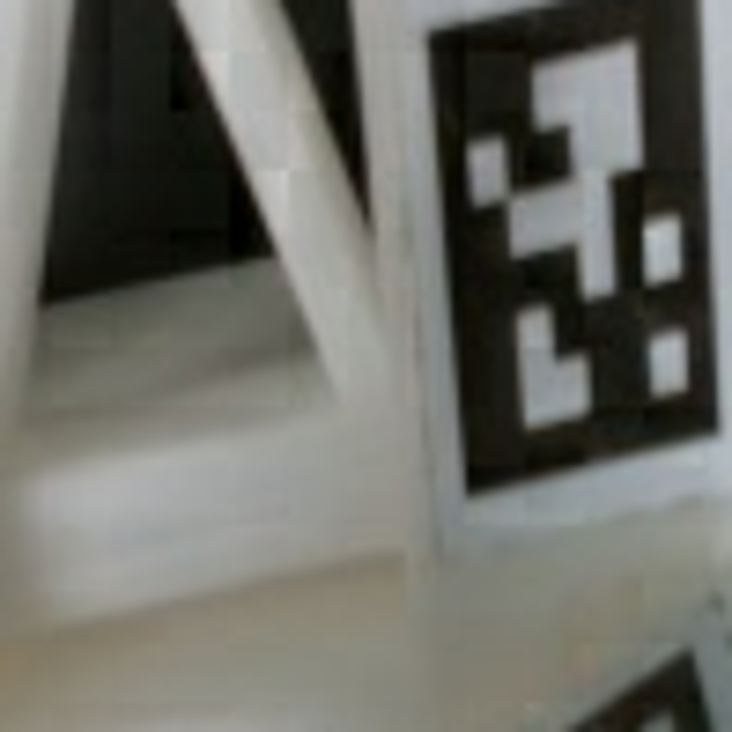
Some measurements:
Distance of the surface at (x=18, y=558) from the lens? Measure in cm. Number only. 10.4
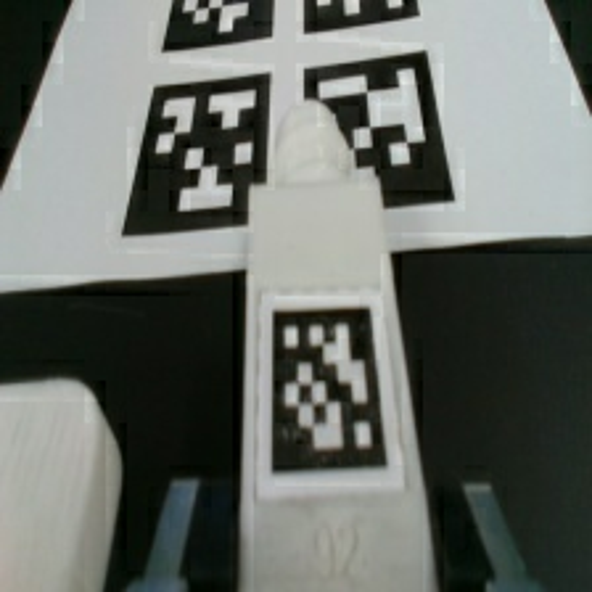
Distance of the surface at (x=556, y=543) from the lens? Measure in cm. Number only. 9.2
